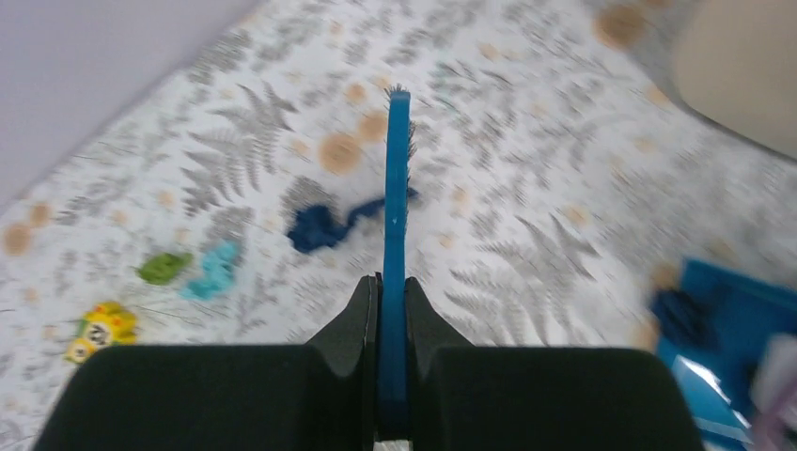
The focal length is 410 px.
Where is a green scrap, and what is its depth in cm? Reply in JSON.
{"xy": [164, 268], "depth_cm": 37.8}
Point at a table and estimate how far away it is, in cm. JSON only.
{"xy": [526, 236], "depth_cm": 33.8}
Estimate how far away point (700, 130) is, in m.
0.316
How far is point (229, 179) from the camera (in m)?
0.400
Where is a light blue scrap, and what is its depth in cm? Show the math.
Position in the image: (214, 271)
Edges: (198, 300), (234, 242)
Size in pixels = sqrt((234 - 198)**2 + (300 - 242)**2) = 68 px
Real size ~ 6.2 cm
Distance from the camera = focal length * real size / size in pixels = 410 * 6.2 / 68 = 37.4 cm
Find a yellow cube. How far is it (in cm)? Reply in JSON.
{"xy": [101, 329], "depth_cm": 39.6}
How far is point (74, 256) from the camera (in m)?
0.432
